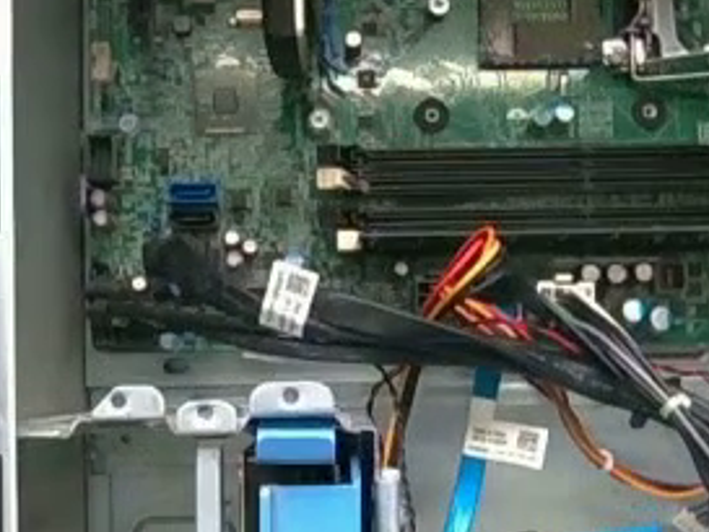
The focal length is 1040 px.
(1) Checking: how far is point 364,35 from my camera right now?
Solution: Estimated at 366 mm.
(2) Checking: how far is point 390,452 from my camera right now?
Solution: Estimated at 300 mm.
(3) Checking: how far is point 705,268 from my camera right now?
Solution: Estimated at 359 mm.
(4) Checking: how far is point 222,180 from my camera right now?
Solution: Estimated at 359 mm.
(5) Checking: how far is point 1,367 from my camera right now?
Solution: Estimated at 203 mm.
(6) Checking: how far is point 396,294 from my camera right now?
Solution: Estimated at 353 mm.
